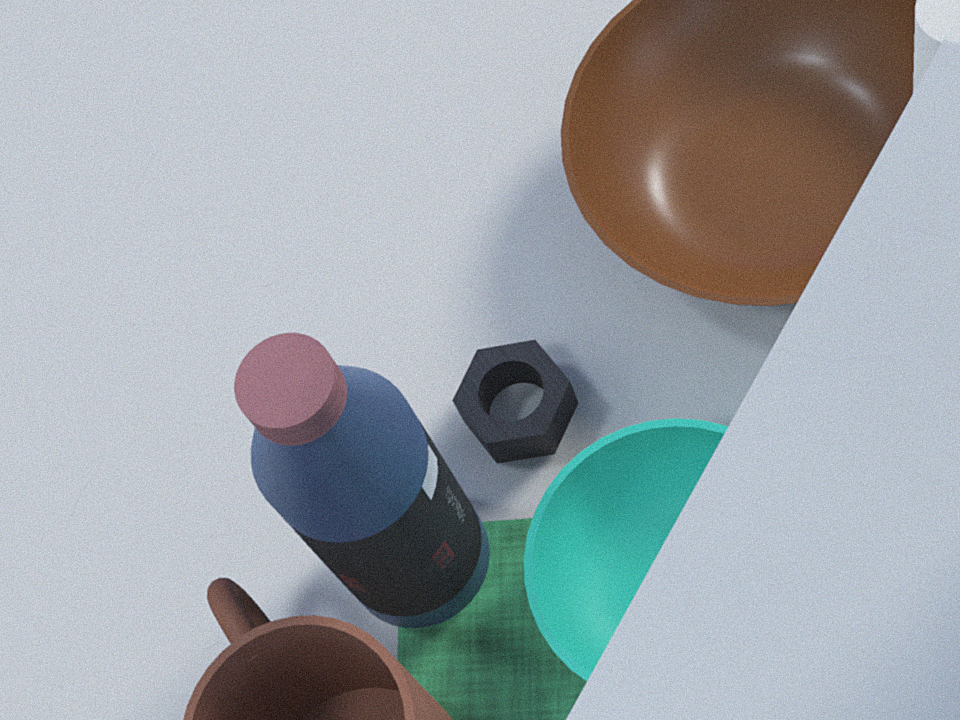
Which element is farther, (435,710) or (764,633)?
(435,710)

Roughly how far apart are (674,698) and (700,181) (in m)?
0.40

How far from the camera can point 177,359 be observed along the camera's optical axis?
0.69 m

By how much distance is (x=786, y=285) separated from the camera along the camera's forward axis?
62.9cm

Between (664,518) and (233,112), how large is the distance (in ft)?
0.88

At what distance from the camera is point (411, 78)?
723 mm

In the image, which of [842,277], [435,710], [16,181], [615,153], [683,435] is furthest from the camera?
[16,181]

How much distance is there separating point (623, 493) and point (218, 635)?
0.16 metres

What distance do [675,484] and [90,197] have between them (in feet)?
0.95

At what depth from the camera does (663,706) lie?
0.29m

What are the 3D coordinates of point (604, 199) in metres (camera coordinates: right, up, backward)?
(0.047, 0.061, -0.649)

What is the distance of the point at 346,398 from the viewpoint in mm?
503

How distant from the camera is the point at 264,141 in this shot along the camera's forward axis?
0.73 m

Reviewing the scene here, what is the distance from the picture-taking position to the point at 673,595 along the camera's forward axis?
11.89 inches

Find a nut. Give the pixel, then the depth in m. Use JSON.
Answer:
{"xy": [503, 374], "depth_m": 0.643}

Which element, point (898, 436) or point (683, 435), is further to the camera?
point (683, 435)

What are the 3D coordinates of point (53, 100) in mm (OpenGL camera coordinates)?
(-189, 115, -760)

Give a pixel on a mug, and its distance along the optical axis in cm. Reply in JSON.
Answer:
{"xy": [301, 669], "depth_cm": 57.7}

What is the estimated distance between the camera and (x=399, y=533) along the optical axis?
0.54 metres
